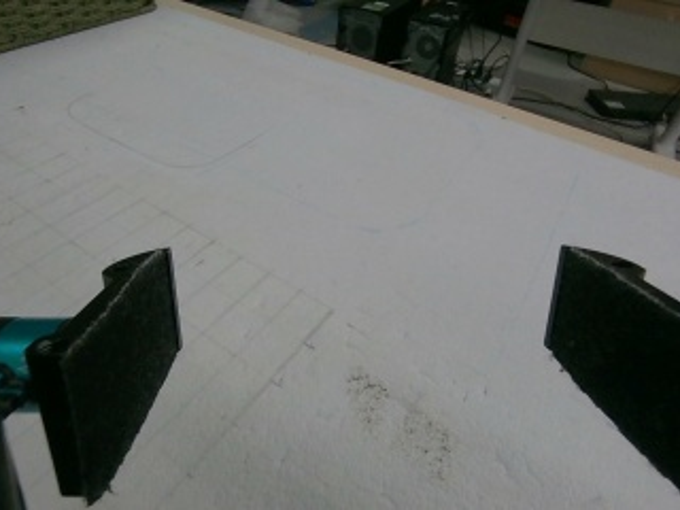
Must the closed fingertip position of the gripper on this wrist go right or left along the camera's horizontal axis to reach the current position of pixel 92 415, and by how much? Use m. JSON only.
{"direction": "left", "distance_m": 0.038}

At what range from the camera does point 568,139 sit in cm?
37.9

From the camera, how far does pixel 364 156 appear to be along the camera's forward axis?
0.327 m

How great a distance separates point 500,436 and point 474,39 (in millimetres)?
2536

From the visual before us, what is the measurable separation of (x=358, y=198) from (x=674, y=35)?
170.8cm

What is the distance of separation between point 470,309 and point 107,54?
0.397 m

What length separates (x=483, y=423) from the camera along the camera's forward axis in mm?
190

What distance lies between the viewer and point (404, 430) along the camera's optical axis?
18.4cm

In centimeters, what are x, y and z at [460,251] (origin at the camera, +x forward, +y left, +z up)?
(26.5, -6.7, 0.2)

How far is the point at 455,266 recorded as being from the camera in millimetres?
256

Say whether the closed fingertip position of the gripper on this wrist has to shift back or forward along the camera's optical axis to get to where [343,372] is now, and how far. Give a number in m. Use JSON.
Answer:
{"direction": "forward", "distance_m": 0.087}

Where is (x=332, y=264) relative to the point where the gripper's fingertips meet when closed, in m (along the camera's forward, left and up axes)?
(0.133, 0.007, 0.001)

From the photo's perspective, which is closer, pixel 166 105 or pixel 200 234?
pixel 200 234

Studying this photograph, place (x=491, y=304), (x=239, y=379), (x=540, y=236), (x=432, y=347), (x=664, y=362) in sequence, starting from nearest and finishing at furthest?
(x=664, y=362), (x=239, y=379), (x=432, y=347), (x=491, y=304), (x=540, y=236)

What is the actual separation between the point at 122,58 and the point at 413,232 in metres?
0.325

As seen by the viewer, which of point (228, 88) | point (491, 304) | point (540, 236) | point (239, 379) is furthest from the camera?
point (228, 88)

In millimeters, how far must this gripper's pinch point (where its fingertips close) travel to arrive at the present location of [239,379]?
101

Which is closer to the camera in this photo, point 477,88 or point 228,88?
point 228,88

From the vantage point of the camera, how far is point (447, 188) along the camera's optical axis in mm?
310

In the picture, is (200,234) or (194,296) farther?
(200,234)

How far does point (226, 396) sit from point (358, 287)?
0.280 feet

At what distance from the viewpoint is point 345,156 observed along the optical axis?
0.325 m

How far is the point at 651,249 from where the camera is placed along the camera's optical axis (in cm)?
28.4

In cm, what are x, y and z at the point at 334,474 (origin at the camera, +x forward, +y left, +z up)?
(16.8, 0.2, -8.0)

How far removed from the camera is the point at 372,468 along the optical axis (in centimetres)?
17.1

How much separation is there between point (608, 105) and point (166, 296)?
2240 mm

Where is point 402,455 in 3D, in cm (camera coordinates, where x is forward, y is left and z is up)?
(17.6, -2.3, -7.6)
